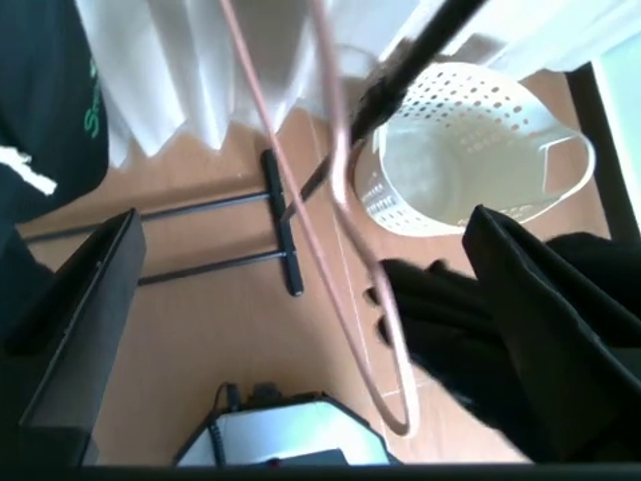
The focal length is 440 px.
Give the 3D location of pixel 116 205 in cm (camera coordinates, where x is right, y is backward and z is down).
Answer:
(-54.6, -112.7, -9.6)

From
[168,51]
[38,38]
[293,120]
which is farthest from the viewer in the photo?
[293,120]

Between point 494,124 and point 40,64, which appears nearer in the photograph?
point 40,64

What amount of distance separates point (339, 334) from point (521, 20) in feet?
2.851

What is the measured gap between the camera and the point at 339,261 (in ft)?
4.054

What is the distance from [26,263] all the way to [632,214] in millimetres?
1510

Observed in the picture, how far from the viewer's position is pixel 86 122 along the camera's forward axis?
1.600ft

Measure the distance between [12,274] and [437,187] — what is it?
111.9cm

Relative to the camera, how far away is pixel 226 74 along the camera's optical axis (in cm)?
92.5

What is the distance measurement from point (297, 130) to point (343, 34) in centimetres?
38.5

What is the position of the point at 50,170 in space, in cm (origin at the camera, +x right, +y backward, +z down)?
(-26.4, -40.2, -6.9)

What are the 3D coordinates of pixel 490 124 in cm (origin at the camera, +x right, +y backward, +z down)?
(43.0, -115.9, -29.5)

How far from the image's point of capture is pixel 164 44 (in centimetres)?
77.4

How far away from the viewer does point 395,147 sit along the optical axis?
1294mm

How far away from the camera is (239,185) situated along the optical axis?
47.44 inches

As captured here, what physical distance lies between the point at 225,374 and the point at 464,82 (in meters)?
0.939

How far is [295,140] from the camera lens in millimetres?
1256

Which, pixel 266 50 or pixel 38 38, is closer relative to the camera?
pixel 38 38

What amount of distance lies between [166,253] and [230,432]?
50.0 centimetres

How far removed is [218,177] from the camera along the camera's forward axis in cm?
119.6

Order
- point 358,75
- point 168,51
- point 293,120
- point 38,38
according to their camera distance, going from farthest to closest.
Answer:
point 293,120
point 358,75
point 168,51
point 38,38

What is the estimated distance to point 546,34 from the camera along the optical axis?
1124 millimetres

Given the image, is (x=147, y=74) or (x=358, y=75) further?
(x=358, y=75)
